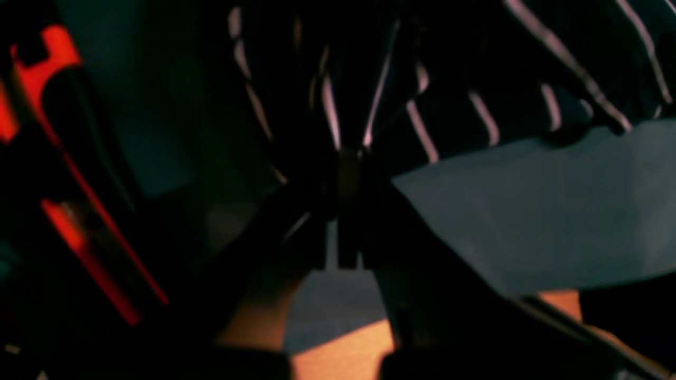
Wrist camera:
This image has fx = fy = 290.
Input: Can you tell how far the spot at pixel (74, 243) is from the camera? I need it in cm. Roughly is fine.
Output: 10 cm
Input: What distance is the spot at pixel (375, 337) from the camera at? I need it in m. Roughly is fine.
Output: 0.16 m
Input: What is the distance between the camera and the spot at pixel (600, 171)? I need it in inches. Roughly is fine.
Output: 6 in
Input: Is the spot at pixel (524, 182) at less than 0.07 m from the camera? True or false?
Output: false
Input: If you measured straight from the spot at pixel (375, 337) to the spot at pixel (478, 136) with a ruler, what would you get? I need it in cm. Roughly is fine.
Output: 12 cm
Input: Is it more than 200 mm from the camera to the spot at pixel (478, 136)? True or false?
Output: false
